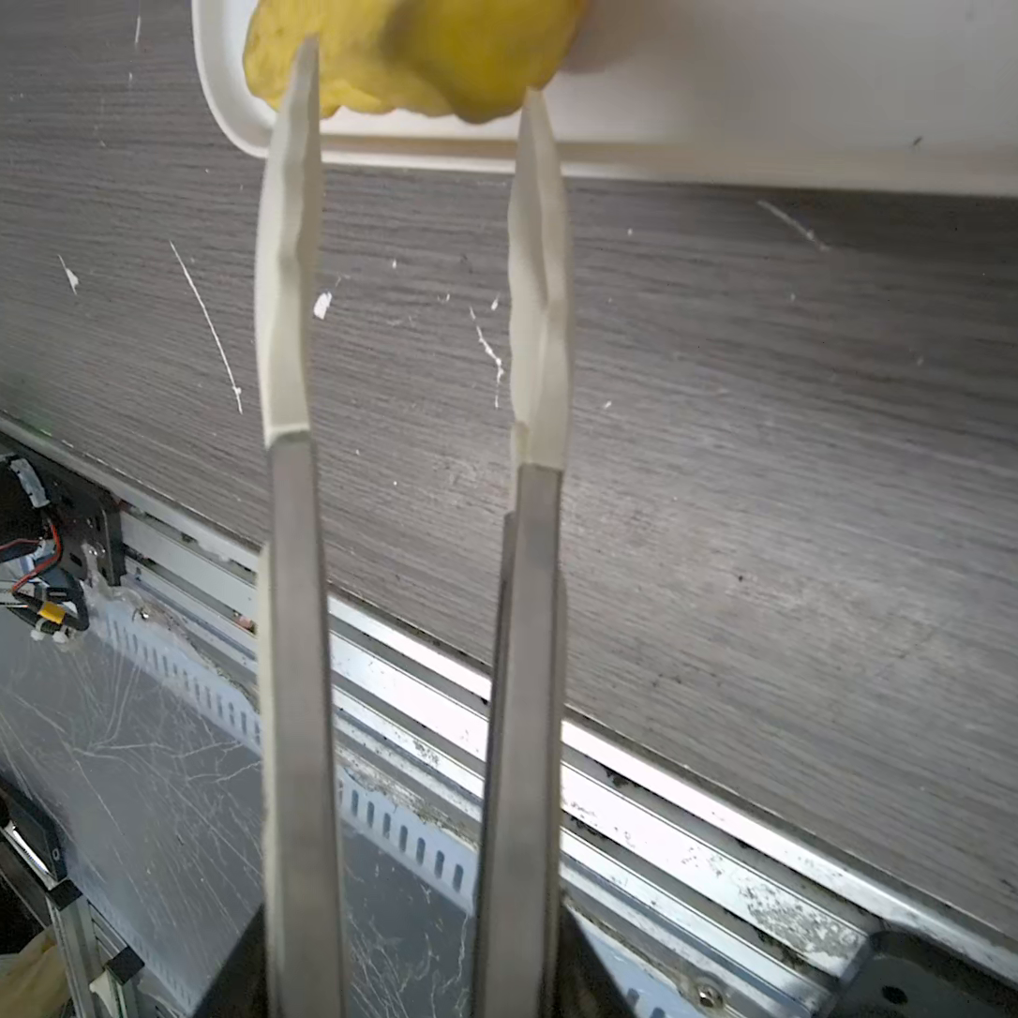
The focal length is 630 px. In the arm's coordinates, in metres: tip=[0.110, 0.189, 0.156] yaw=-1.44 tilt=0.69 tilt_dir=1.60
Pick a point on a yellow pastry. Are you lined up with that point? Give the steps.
Yellow pastry: pixel (426, 56)
Going straight down, the gripper lands at: (698, 590)
Error right in the picture: about -0.064 m
Error up in the picture: about 0.127 m
Picture right, in the arm's axes = (cos(yaw), sin(yaw)) = (cos(-1.44), sin(-1.44)) = (0.130, -0.991)
Picture up, in the arm's axes = (-sin(yaw), cos(yaw)) = (0.991, 0.130)
Move = error right * picture right + error up * picture up = -0.064 * (0.130, -0.991) + 0.127 * (0.991, 0.130) = (0.118, 0.080) m
New position = tip + move = (0.110, 0.189) + (0.118, 0.080) = (0.228, 0.269) m
Length of the move = sqrt(0.118^2 + 0.080^2) = 0.143 m
Lined up (within 0.02 m)? 0.143 >= 0.02, so no
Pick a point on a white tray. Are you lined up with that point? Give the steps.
White tray: pixel (895, 96)
Going straight down, the gripper lands at: (698, 590)
Error right in the picture: about 0.022 m
Error up in the picture: about 0.118 m
Picture right, in the arm's axes = (cos(yaw), sin(yaw)) = (cos(-1.44), sin(-1.44)) = (0.130, -0.991)
Picture up, in the arm's axes = (-sin(yaw), cos(yaw)) = (0.991, 0.130)
Move = error right * picture right + error up * picture up = 0.022 * (0.130, -0.991) + 0.118 * (0.991, 0.130) = (0.120, -0.006) m
New position = tip + move = (0.110, 0.189) + (0.120, -0.006) = (0.230, 0.183) m
Length of the move = sqrt(0.120^2 + (-0.006)^2) = 0.120 m
Lined up (within 0.02 m)? 0.120 >= 0.02, so no
